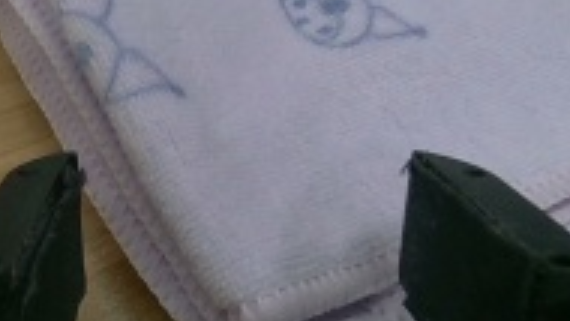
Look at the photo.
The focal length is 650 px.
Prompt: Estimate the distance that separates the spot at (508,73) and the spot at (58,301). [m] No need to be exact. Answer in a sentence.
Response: The 3D distance between the spot at (508,73) and the spot at (58,301) comes to 0.10 m.

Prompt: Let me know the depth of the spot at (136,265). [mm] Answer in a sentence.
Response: From where the picture was taken, the spot at (136,265) is about 97 mm away.

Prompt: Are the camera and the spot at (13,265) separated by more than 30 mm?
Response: Yes

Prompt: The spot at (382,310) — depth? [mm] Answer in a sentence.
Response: The estimated depth of the spot at (382,310) from the camera is 99 mm.

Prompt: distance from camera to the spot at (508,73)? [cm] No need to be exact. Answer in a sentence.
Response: From where the picture was taken, the spot at (508,73) is about 14 cm away.

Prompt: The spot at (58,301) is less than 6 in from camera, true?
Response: Yes

